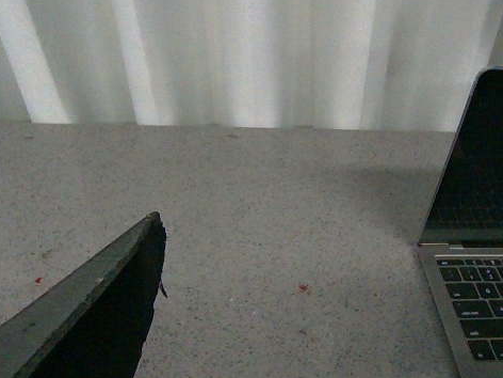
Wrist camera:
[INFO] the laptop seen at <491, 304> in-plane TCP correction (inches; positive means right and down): 6, 10
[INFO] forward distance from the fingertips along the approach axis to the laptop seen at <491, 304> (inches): 7
